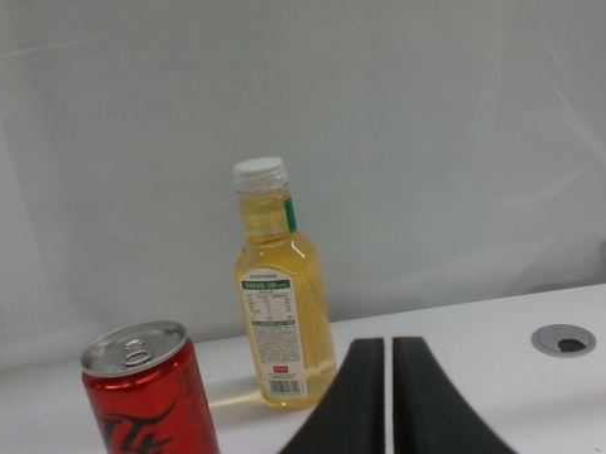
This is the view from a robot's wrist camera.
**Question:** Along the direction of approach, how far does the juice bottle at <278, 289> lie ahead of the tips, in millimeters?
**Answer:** 291

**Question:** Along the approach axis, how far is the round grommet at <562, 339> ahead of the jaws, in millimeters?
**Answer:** 360

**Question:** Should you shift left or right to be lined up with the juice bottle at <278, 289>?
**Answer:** left

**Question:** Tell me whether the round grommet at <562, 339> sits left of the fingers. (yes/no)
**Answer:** no

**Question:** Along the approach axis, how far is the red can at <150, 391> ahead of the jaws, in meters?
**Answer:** 0.158

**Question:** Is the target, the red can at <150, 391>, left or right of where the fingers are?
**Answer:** left

